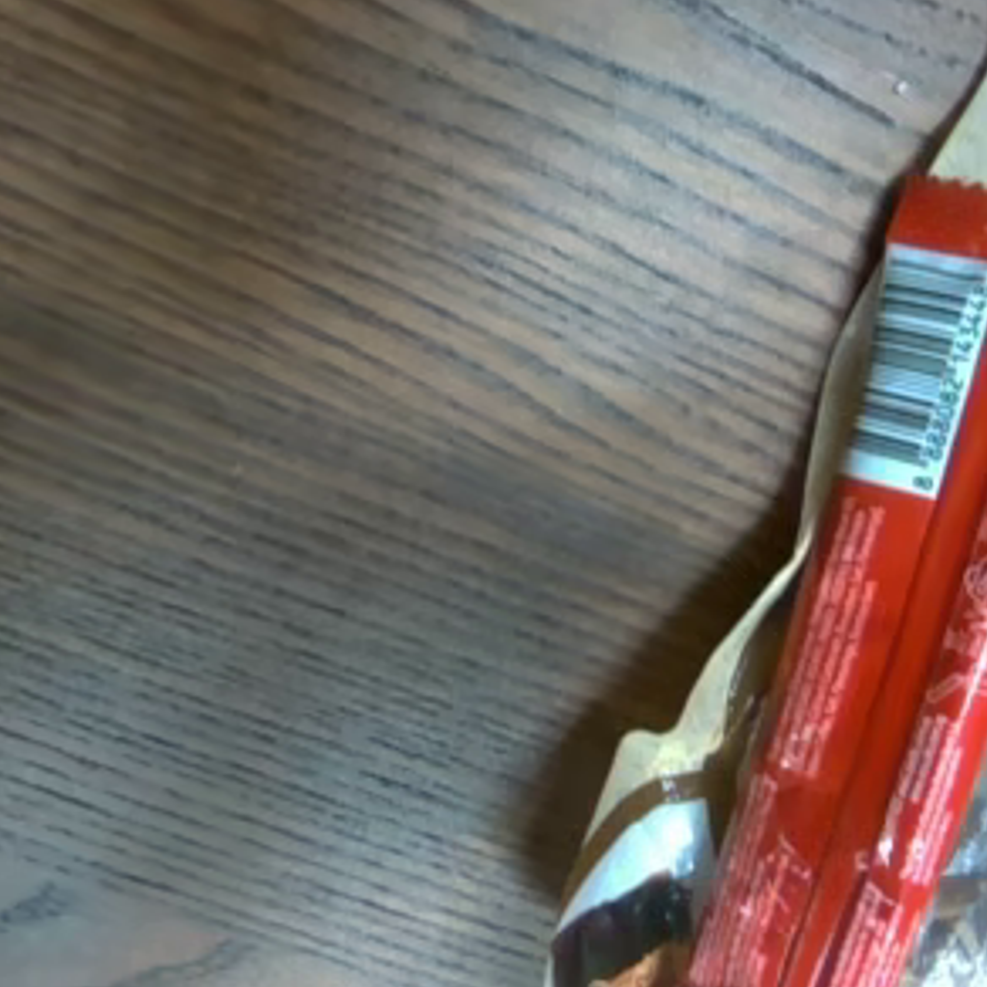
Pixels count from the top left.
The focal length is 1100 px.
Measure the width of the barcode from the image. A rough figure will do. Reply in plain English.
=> The barcode: about 13 mm.
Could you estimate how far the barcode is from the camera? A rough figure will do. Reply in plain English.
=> Depth: 148 mm.
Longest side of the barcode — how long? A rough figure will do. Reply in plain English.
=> Best guess, 32 mm.
